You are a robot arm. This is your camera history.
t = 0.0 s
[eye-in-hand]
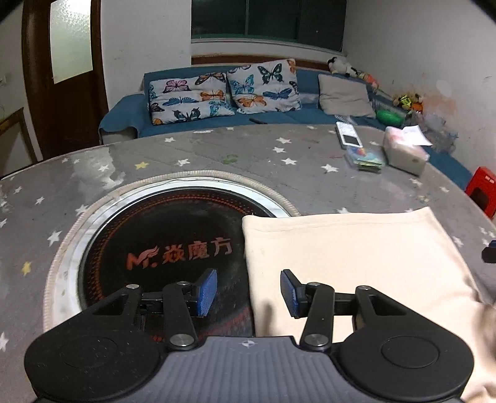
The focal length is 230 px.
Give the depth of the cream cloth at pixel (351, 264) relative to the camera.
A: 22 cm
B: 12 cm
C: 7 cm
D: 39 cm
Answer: A
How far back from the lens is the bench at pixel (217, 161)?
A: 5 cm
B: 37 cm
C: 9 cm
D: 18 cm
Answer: B
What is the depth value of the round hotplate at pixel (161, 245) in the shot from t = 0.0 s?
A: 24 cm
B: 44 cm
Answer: A
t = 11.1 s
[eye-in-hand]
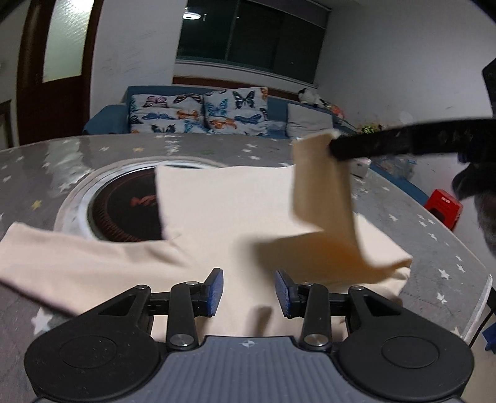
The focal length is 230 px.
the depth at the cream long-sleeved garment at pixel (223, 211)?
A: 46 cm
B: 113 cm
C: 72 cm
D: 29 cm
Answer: D
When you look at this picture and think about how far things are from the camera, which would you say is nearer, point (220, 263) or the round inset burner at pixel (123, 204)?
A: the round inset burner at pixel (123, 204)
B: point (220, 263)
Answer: B
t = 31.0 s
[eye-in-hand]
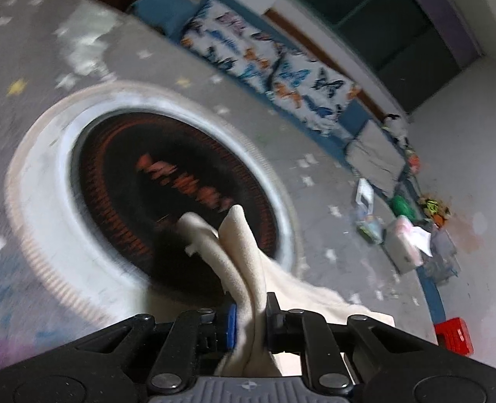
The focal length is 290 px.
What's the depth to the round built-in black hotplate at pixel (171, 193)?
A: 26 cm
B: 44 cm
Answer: A
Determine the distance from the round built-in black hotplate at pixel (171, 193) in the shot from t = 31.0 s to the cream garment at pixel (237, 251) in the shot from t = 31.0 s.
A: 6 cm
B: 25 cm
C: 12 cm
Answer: C
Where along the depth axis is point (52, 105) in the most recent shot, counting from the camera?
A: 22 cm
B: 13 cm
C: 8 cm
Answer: A
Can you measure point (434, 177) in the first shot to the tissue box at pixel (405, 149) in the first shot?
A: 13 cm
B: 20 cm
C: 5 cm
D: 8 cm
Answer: A
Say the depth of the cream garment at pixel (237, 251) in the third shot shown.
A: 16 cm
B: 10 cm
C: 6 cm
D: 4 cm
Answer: A
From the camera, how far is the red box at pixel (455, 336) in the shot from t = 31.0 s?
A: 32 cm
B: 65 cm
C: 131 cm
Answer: C
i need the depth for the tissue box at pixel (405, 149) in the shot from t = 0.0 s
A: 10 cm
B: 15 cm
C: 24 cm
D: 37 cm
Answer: D
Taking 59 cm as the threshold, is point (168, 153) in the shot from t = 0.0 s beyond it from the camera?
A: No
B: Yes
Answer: A
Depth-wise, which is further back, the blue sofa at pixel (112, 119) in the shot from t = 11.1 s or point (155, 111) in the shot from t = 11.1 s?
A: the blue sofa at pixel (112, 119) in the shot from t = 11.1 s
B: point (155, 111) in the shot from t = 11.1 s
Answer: B
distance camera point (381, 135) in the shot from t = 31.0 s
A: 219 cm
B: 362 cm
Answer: A
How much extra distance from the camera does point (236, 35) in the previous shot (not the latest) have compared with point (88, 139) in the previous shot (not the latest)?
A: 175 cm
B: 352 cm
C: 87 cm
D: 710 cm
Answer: A
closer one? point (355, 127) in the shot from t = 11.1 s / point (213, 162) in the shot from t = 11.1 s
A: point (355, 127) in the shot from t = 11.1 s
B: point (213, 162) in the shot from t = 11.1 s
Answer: B
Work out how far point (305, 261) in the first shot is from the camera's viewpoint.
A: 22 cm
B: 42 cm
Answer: A
